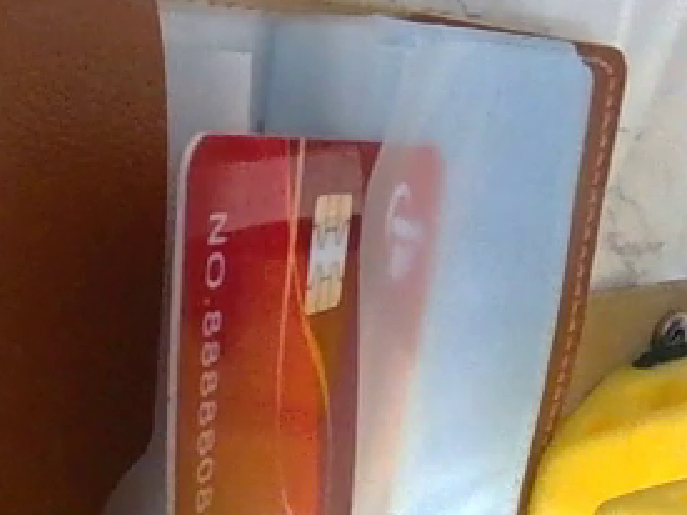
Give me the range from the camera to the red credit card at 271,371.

8.5 centimetres

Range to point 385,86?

10.5 centimetres

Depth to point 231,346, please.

7.8 centimetres

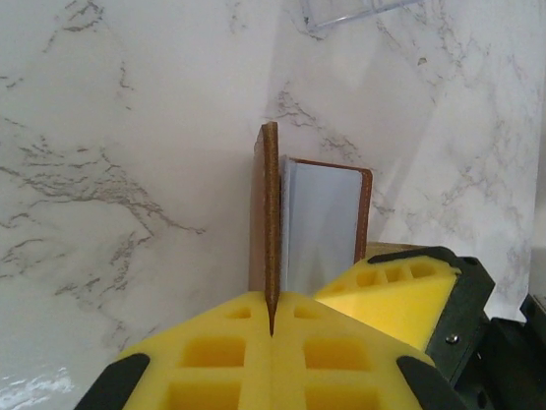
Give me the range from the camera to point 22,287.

10.2 centimetres

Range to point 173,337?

7.1 centimetres

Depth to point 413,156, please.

26.5 centimetres

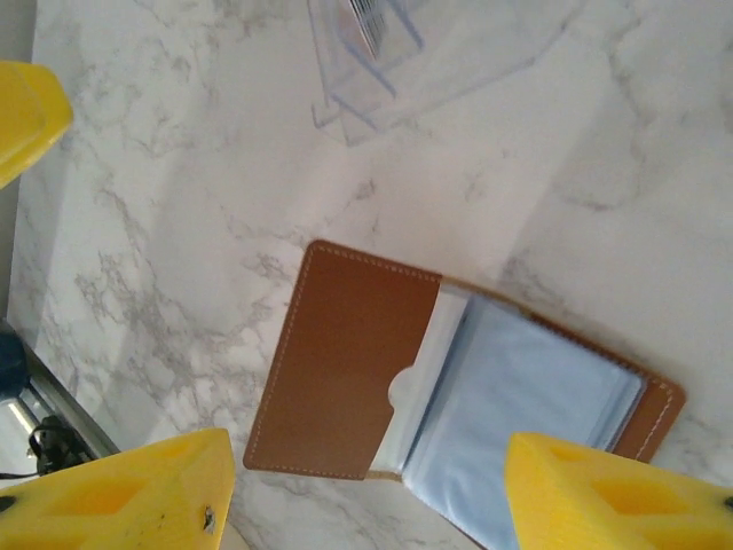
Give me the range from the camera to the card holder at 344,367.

18.4 centimetres

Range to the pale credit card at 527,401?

18.0 centimetres

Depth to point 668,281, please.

15.7 centimetres

